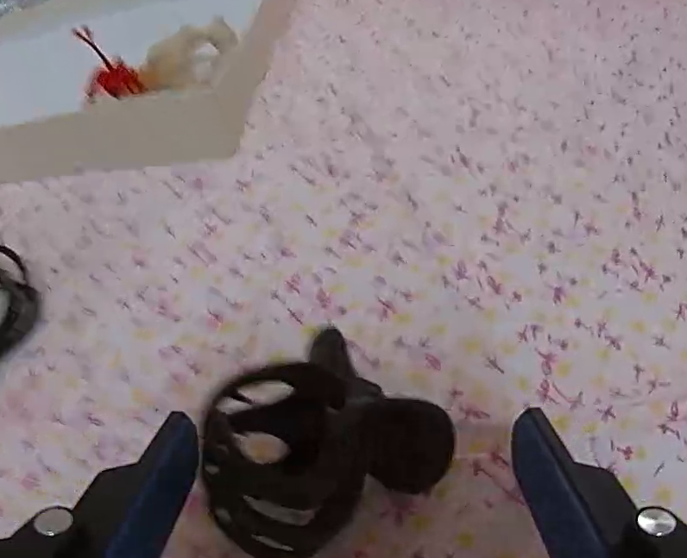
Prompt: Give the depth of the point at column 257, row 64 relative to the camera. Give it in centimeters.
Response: 26.2cm

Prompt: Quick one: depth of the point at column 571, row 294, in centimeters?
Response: 15.8cm

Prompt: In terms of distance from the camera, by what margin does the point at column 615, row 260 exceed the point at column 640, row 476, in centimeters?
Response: 4.8cm

